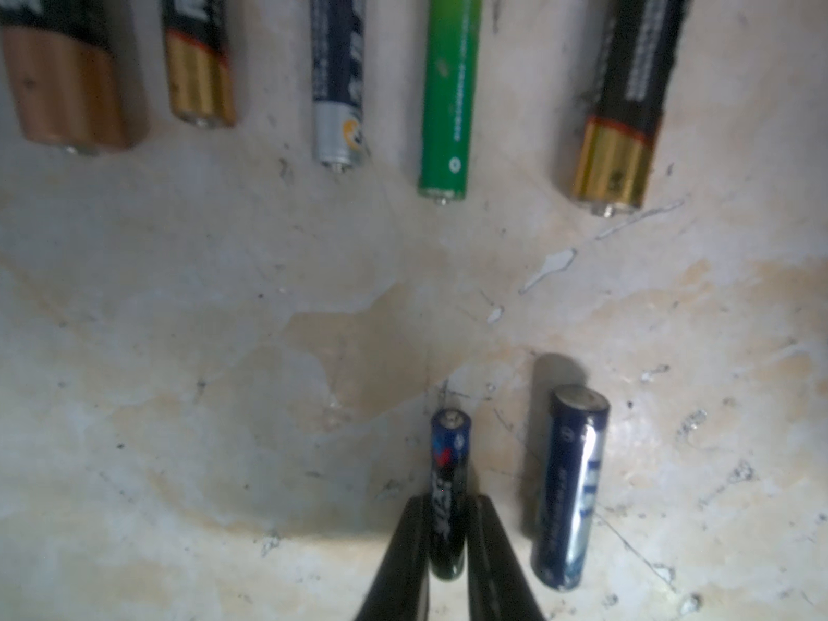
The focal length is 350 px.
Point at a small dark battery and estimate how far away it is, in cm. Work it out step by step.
Position in the image: (451, 422)
Endpoints: (448, 580), (451, 409)
Apparent span = sqrt((451 - 448)^2 + (580 - 409)^2) = 171 px
Actual span ≈ 4.3 cm
Distance = focal length * actual span / apparent span = 350 * 4.3 / 171 = 8.8 cm
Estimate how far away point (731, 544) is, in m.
0.101
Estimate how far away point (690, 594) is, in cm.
10.6
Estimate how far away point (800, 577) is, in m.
0.105
